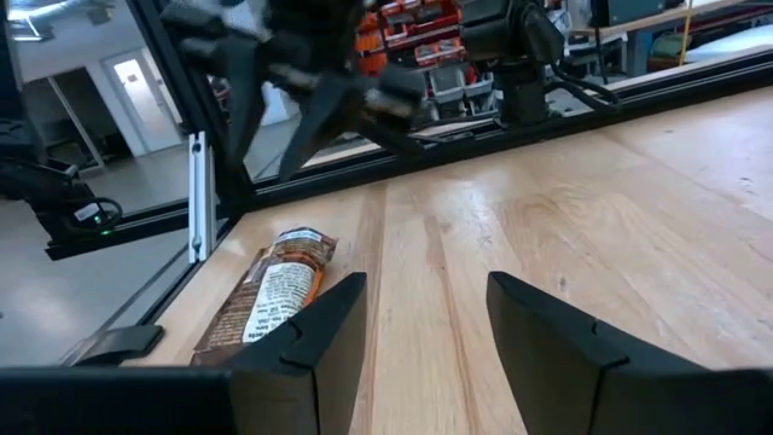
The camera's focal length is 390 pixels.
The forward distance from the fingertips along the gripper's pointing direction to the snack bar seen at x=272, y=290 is 13.2 cm.
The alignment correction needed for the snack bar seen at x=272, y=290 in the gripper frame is 8.9 cm left and 8.0 cm down.
